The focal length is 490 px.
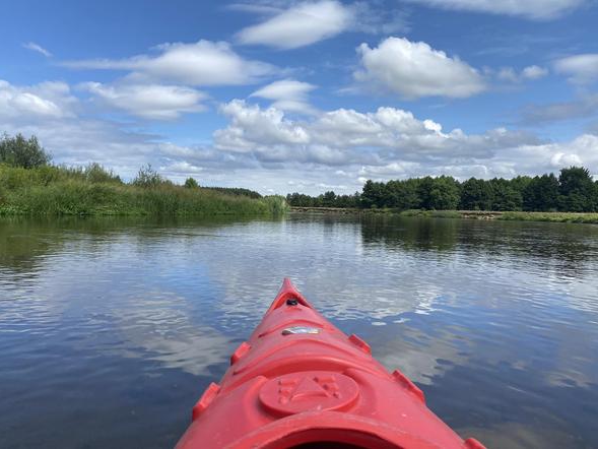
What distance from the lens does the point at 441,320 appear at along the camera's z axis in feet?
33.5

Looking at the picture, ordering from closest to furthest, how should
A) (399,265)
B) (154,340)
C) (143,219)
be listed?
(154,340) < (399,265) < (143,219)

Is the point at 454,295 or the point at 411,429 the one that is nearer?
the point at 411,429

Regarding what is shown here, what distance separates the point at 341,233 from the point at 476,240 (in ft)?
31.4

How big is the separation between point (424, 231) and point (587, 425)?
37.4 metres

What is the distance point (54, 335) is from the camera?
7951mm

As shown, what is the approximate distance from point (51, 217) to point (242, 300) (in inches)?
1288

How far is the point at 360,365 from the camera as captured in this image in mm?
3816

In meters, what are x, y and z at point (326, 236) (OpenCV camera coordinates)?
(1.84, 0.79, 33.00)

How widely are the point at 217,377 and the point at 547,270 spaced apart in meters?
15.2

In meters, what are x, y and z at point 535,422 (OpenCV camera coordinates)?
(2.69, 2.25, 5.62)

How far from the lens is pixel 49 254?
1704 centimetres

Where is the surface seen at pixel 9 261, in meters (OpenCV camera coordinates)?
(-9.07, 1.16, 15.06)

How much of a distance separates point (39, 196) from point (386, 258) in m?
33.1

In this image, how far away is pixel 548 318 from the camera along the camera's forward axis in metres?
10.7

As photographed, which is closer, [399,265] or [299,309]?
[299,309]

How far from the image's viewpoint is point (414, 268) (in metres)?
17.5

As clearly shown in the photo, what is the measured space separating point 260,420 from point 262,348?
5.41 feet

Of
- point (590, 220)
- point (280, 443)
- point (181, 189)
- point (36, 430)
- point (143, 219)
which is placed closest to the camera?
point (280, 443)

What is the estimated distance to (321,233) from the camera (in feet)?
119

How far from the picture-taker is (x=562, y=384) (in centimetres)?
689

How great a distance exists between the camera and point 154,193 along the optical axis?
50064 mm

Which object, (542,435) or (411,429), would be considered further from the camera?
(542,435)
